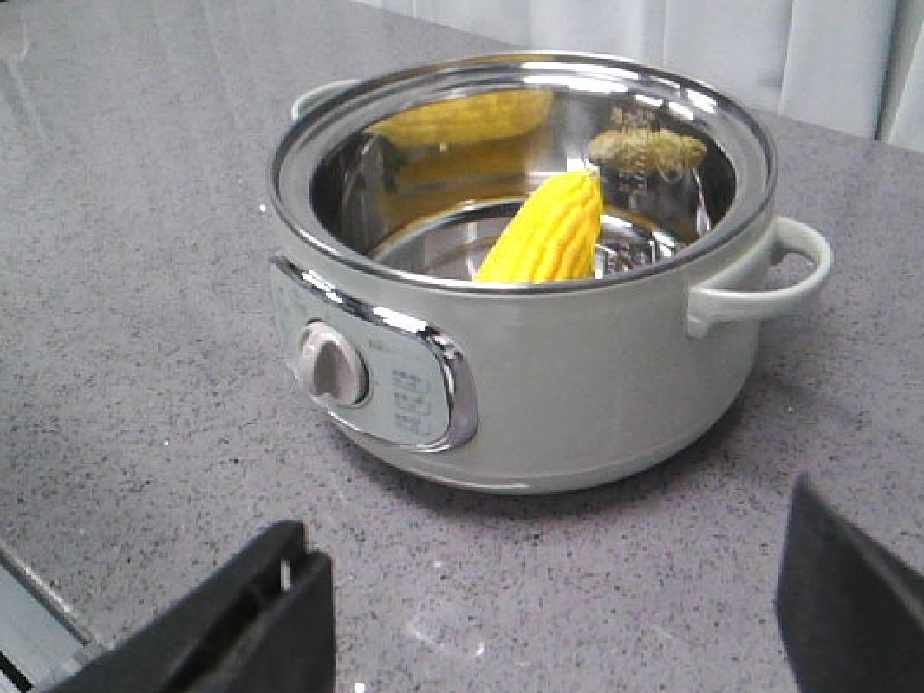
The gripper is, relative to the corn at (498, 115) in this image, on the right.
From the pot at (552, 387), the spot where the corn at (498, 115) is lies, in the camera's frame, 28 millimeters left, 150 millimeters up and 150 millimeters forward.
